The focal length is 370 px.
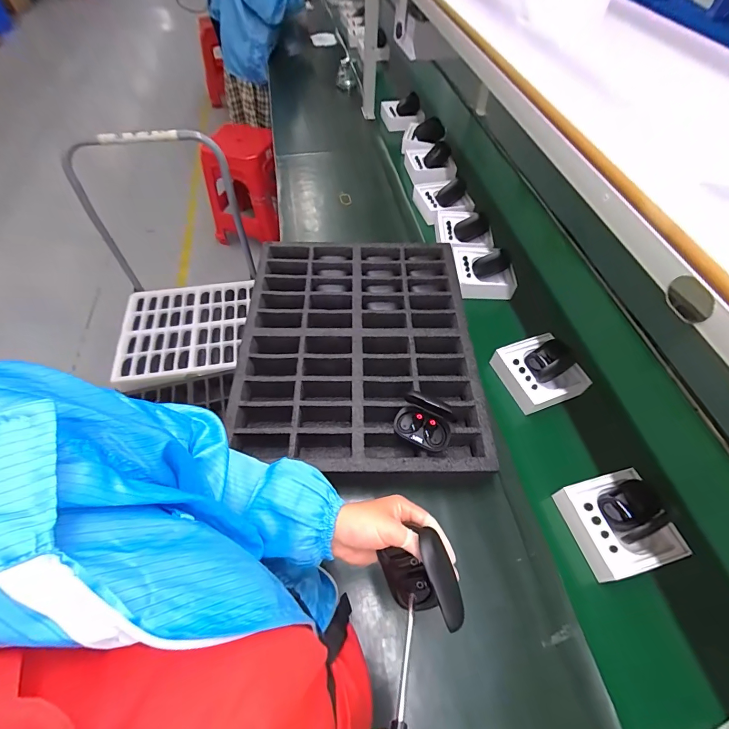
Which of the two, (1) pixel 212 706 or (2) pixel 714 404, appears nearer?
(1) pixel 212 706

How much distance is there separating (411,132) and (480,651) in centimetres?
145.6

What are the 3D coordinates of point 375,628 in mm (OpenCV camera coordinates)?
(15, 373, 521)

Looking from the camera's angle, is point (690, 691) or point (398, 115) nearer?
point (690, 691)

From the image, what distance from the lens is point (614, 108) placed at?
0.833 meters

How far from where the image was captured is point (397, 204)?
126.9 cm

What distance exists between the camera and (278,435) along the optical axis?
1.956 ft

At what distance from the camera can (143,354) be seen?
4.611 feet

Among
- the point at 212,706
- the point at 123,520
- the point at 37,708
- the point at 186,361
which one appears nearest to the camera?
the point at 37,708

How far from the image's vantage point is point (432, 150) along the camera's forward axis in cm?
120.8

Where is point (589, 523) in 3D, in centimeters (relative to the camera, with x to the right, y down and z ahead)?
(34.9, 24.7, 57.2)

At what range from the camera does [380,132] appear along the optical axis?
58.42 inches

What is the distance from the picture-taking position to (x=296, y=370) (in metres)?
0.668

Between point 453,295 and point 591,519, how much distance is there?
0.464m

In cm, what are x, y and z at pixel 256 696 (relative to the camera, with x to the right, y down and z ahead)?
(-5.7, 17.6, 19.6)

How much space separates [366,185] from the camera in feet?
4.396

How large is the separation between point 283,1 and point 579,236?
5.762 feet

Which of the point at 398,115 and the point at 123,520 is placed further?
the point at 398,115

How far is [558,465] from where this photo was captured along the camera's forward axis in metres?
0.745

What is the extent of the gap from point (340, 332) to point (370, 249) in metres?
0.257

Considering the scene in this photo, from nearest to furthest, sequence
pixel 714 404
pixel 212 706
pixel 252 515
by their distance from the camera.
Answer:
pixel 212 706, pixel 252 515, pixel 714 404

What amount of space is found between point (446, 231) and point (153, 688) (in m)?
1.040

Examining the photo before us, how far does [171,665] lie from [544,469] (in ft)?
2.381
